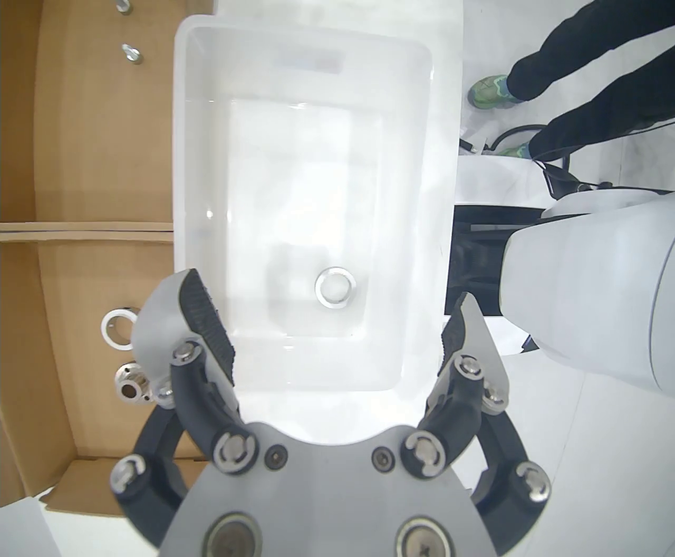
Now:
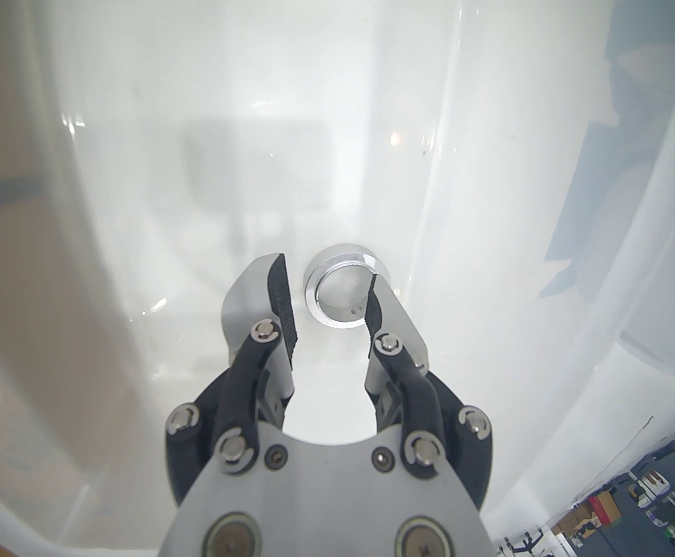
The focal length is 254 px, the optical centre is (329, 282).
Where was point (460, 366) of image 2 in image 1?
[410, 350]
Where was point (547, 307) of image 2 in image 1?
hidden
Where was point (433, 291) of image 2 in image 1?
[383, 295]
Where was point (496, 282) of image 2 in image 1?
[420, 293]
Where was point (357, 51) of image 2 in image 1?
[339, 190]
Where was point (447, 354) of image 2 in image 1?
[400, 339]
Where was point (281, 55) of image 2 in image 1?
[310, 192]
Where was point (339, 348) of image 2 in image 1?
[333, 327]
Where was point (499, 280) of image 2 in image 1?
[421, 291]
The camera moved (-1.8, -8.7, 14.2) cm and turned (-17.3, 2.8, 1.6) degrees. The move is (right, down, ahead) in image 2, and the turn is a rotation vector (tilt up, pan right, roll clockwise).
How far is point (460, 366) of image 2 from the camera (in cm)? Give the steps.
Same point in image 1: (410, 350)
Lens distortion: small
Corrected for the turn = (410, 350) rotated by (17.3, -2.8, -1.6) degrees = (395, 269)
Parallax in y = 269 - 366 = -97 px
Pixels from centre = 269 - 282 = -13 px
Depth = (focal length · move down - pixels from centre · move ahead) / parallax = (254 · (-8.7) - (-13) · 14.2) / (-97) = (-2209.8 - (-184.6)) / (-97) = -2025.2 / (-97) = 20.9 cm
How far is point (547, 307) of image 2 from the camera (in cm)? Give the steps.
Same point in image 1: hidden, so can't triangulate
Depth ≈ 20.3 cm
